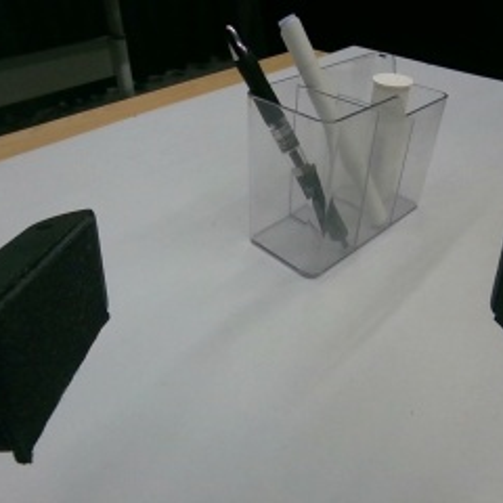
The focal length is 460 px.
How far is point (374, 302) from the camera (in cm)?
26.7
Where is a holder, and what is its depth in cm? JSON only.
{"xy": [359, 160], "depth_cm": 25.1}
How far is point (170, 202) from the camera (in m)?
0.352
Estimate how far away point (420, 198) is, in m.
0.359
